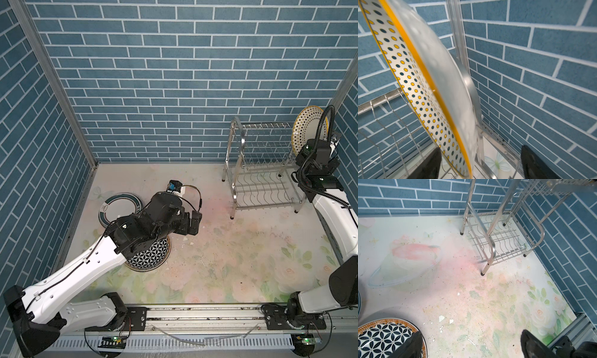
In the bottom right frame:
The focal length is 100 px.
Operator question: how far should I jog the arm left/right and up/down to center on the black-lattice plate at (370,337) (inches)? 10 inches left, 6 inches down
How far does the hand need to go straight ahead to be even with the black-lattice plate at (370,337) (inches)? roughly 4 inches
